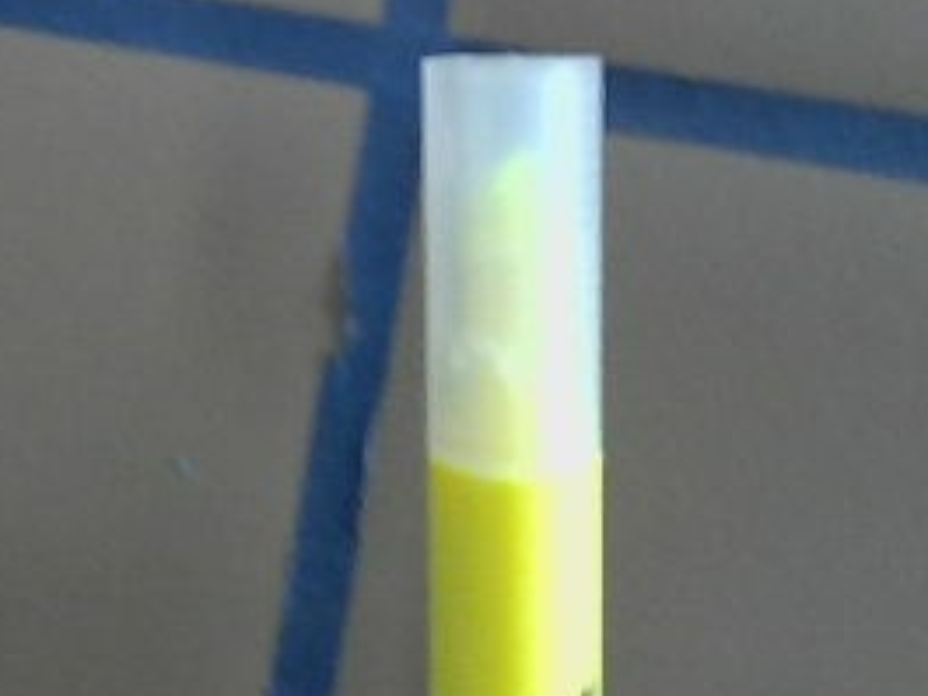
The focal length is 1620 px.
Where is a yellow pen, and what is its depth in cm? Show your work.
Position in the image: (513, 669)
Edges: (428, 537), (603, 536)
Size in pixels = sqrt((603 - 428)^2 + (537 - 536)^2) = 175 px
Physical size ≈ 1.7 cm
Depth = focal length * physical size / size in pixels = 1620 * 1.7 / 175 = 15.7 cm
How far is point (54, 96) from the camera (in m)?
0.25
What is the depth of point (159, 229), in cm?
25.1
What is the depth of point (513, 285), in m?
0.17
